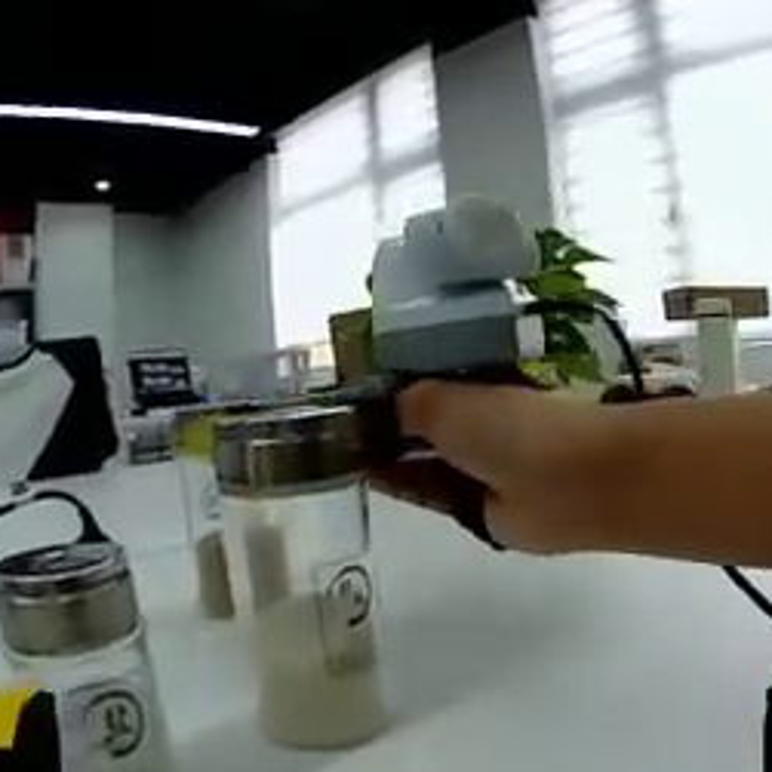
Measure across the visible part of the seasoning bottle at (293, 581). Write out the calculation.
Real size ≈ 4.8 cm
Opposite edges: (235, 589), (370, 571)
Size in the image = √((370 − 235)² + (589 − 571)²) = 136 px
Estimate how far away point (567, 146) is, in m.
2.668
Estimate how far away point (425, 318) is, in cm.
26.7
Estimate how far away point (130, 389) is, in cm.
313.3
